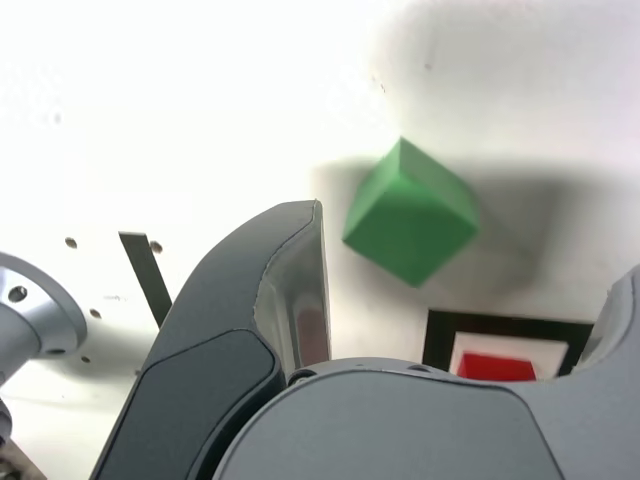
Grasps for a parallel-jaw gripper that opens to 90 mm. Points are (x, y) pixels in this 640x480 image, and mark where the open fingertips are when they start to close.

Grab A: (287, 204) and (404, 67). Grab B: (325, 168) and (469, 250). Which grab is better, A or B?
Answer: B

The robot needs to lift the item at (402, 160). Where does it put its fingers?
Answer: [[369, 263], [459, 118]]

